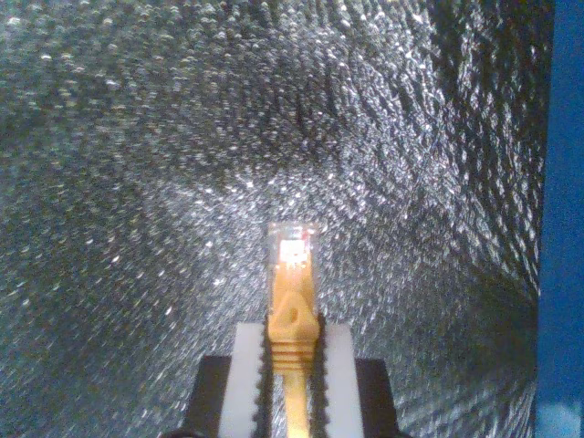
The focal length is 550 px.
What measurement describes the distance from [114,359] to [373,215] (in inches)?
7.31

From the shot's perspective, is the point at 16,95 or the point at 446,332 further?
the point at 446,332

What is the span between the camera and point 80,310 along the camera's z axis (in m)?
0.339

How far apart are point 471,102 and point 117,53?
202mm

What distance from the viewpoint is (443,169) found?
0.338m

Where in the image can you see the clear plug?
[292, 238]

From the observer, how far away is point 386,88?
1.051 feet

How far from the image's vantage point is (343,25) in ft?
1.013

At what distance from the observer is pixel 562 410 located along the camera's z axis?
1.269ft

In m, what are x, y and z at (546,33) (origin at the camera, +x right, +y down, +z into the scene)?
(0.142, -0.105, 0.320)

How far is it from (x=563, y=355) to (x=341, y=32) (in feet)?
0.848

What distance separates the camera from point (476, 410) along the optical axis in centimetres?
38.0

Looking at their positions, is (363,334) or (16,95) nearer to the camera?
(16,95)

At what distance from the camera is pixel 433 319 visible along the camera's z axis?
1.196 ft

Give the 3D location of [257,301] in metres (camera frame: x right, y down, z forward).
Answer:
(-0.026, 0.053, 0.350)

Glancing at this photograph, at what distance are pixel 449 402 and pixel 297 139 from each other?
206 millimetres

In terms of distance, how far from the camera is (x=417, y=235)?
1.147 feet
